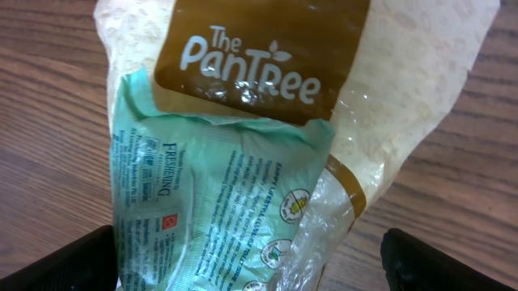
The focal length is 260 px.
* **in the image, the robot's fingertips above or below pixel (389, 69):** below
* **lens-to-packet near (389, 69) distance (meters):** 0.106
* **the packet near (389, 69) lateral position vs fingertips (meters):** right 0.054
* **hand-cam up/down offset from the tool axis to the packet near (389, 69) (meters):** up 0.055
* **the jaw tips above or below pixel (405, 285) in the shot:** above
